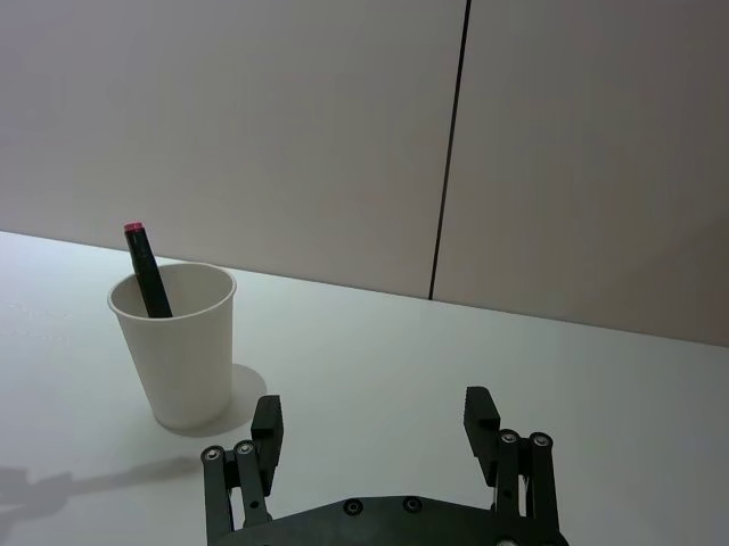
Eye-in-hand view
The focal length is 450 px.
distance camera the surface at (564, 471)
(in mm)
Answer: 352 mm
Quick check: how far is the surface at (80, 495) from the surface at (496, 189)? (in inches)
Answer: 17.9 in
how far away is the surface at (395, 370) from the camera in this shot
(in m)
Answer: 0.445 m
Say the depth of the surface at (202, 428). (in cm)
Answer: 36.5 cm
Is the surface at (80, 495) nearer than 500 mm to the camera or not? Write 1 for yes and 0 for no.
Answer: 1
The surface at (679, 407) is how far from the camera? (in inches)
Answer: 16.4 in
